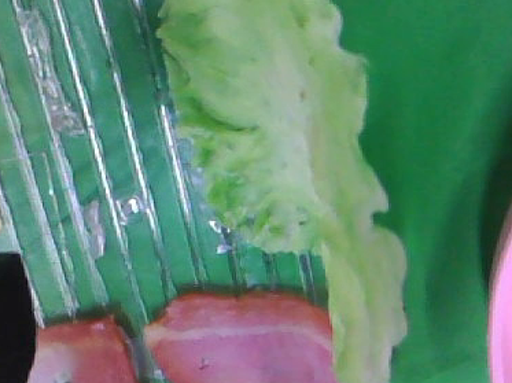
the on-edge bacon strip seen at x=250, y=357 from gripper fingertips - 0.11 m
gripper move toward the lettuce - 0.02 m to the left; 0.01 m up; 0.08 m forward
